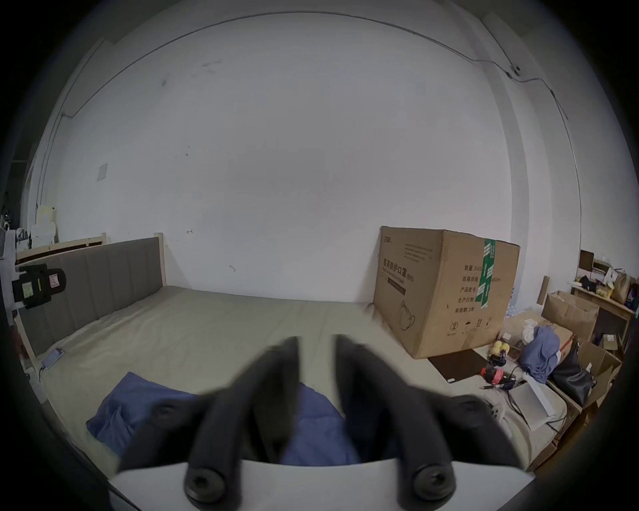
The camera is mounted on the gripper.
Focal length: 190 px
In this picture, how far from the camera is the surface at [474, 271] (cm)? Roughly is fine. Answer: ~56 centimeters
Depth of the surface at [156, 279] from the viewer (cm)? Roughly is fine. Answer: ~101 centimeters
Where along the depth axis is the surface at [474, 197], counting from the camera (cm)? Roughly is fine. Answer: ~113 centimeters
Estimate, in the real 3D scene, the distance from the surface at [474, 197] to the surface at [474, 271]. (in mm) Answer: ~1021 millimeters
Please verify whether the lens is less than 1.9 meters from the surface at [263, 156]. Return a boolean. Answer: true
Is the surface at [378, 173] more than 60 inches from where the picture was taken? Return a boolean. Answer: false
